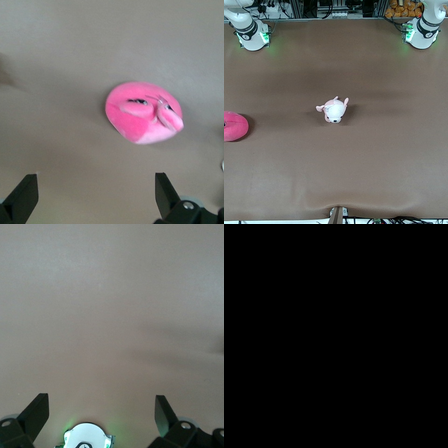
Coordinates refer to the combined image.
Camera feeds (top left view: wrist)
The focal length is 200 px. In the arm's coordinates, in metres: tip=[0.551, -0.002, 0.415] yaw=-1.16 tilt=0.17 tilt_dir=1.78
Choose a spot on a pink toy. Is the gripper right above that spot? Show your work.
Pink toy: pixel (145, 112)
Where the gripper would land: (125, 120)
Offset right in the picture ≈ 0.044 m
Offset up in the picture ≈ 0.022 m
Picture right, in the arm's axes = (cos(yaw), sin(yaw)) = (cos(-1.16), sin(-1.16)) = (0.399, -0.917)
Picture up, in the arm's axes = (-sin(yaw), cos(yaw)) = (0.917, 0.399)
Move = offset right × picture right + offset up × picture up = 0.044 × (0.399, -0.917) + 0.022 × (0.917, 0.399) = (0.038, -0.032) m
New position = tip + move = (0.551, -0.002) + (0.038, -0.032) = (0.589, -0.034) m
Length of the move = √(0.038² + (-0.032)²) = 0.050 m
Lined up (within 0.02 m)? 0.050 ≥ 0.02, so no
